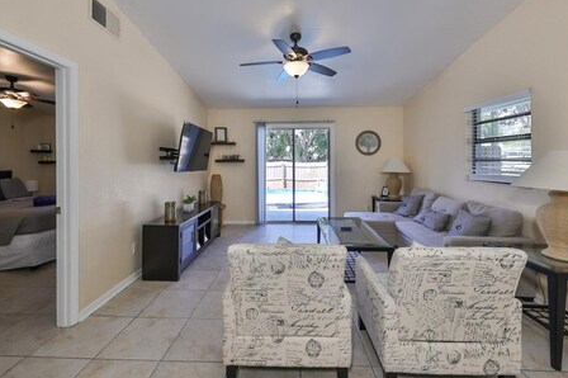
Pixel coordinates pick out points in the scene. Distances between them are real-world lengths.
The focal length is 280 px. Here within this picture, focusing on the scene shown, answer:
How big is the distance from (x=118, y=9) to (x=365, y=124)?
486 cm

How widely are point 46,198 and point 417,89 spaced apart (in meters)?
6.44

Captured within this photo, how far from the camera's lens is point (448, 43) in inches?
137

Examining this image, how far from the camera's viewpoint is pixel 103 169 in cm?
269

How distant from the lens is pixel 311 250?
1566mm

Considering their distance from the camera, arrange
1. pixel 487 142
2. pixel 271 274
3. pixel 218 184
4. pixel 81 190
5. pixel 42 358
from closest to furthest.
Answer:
pixel 271 274
pixel 42 358
pixel 81 190
pixel 487 142
pixel 218 184

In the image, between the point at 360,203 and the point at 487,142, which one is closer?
the point at 487,142

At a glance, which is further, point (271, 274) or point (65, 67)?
point (65, 67)

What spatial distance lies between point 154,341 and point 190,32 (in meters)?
3.18

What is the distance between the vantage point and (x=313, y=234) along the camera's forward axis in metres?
5.58

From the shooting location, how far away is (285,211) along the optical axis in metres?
6.55

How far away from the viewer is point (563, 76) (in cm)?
238

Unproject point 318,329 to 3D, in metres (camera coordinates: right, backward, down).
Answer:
(0.19, -1.69, 0.78)

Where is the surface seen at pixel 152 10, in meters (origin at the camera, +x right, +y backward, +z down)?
(-1.40, -2.80, -1.91)

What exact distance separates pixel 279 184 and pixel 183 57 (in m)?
3.38

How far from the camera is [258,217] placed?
20.7ft

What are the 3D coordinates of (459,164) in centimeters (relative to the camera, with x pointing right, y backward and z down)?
(254, -409, -39)

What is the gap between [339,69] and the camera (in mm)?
4209

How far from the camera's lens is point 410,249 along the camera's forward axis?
1.59 metres

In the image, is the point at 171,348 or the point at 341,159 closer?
the point at 171,348

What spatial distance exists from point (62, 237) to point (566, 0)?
463cm

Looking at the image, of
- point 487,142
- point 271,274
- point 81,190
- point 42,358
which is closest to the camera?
point 271,274

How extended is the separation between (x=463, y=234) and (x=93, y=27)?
13.8 ft
